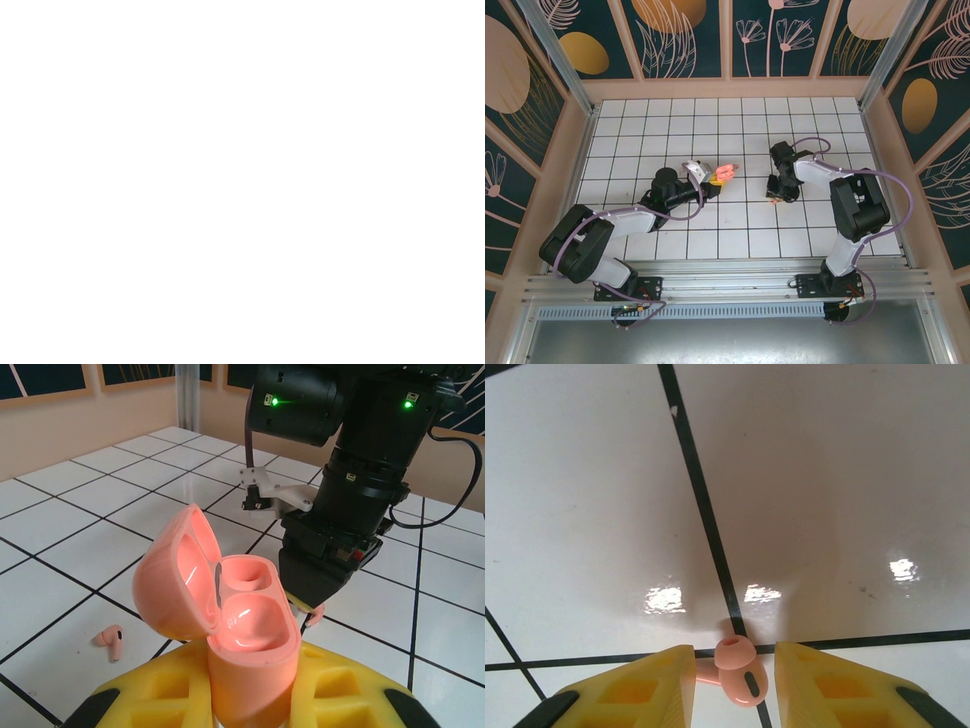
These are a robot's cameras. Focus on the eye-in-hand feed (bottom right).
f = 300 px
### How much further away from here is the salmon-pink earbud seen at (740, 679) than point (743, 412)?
0.023 meters

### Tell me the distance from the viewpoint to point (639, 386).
0.073 meters

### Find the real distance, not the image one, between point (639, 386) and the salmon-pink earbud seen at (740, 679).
0.088 meters

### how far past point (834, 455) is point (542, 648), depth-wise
0.048 meters

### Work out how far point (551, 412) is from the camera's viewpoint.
0.080 meters

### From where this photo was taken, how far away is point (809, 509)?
0.079 meters

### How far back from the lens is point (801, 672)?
0.070 meters

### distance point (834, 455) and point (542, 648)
0.129 meters

